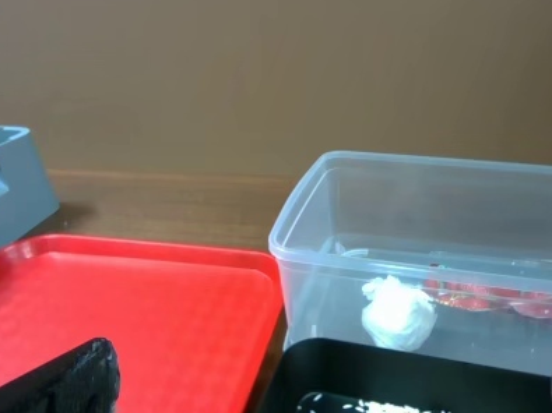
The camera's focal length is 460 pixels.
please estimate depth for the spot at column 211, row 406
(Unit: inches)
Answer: 12.1 in.
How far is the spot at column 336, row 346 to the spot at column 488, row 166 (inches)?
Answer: 8.3 in.
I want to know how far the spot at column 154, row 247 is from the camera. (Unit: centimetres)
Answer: 46.6 cm.
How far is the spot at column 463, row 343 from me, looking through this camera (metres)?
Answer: 0.272 m.
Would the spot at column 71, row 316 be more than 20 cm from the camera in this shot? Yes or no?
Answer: Yes.
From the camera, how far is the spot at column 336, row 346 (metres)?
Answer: 0.295 m.
